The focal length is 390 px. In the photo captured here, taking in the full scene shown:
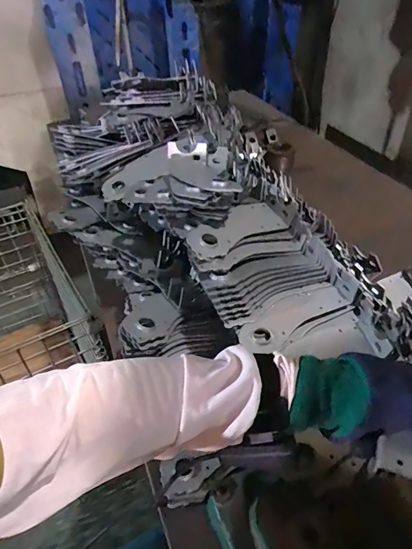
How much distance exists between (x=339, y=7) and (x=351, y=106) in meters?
0.361

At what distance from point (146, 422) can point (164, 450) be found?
4.5 cm

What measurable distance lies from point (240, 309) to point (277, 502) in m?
0.214

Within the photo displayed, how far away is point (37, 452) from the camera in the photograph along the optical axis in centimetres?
26.0

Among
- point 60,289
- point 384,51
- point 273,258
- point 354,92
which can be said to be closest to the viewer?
point 273,258

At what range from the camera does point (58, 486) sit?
0.962ft

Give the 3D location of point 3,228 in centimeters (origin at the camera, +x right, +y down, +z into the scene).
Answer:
(-61.8, -14.0, 118.6)

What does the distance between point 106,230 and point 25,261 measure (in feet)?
2.443

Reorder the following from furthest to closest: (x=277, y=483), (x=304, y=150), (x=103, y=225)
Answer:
1. (x=304, y=150)
2. (x=103, y=225)
3. (x=277, y=483)

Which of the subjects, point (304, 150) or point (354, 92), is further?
point (354, 92)

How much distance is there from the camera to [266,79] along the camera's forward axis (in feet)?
5.282

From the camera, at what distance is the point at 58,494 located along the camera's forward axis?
294 mm

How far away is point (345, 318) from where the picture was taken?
52.7 centimetres

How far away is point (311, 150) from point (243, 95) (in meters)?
0.641

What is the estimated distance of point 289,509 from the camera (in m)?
0.380

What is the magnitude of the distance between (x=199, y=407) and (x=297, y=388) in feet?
0.263

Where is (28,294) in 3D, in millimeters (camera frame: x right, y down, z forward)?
(-628, 70, 1375)

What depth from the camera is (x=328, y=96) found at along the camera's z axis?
171.3 cm

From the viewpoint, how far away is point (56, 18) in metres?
1.152

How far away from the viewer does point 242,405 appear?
0.308m

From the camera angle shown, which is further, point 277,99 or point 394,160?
point 277,99

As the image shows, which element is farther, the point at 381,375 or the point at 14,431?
the point at 381,375

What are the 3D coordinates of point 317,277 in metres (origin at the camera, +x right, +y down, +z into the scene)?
(0.156, 0.004, 0.544)
